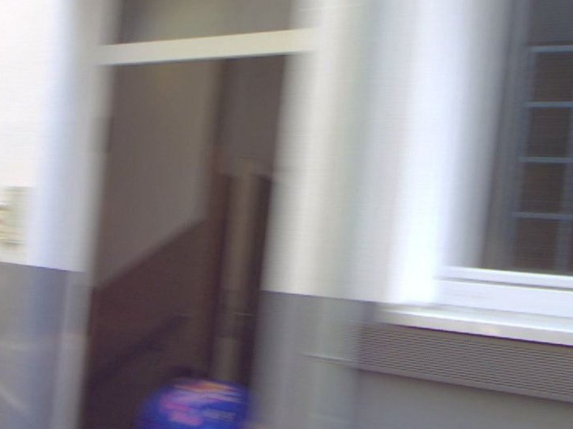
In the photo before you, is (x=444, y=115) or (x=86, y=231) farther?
(x=86, y=231)

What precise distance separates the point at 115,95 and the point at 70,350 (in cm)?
117

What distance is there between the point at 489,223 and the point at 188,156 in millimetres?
2562

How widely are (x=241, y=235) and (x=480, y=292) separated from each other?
2.75 m

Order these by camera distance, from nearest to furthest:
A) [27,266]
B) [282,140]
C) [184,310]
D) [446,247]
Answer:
[446,247] → [27,266] → [184,310] → [282,140]

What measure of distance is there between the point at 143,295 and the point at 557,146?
9.51ft

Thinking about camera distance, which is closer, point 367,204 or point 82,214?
point 367,204

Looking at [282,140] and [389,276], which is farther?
[282,140]

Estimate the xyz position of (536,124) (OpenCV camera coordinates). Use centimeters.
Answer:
(81, -27, 278)

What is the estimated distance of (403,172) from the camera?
8.77ft

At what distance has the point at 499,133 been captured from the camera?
275 centimetres

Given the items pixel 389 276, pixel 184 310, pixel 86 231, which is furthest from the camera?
pixel 184 310

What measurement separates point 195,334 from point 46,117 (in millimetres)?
1854

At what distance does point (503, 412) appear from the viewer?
7.90 feet

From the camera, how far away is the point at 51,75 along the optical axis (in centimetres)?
335

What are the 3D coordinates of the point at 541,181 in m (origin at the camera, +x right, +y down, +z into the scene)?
(0.82, -0.09, 2.76)

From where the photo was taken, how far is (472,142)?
2.86m

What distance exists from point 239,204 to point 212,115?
4.23 feet

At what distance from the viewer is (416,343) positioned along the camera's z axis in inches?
98.8

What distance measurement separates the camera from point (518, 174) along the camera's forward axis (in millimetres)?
2775

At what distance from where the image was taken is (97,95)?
360cm

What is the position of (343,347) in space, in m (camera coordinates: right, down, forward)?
(0.18, 0.41, 2.58)

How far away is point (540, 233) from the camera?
277cm
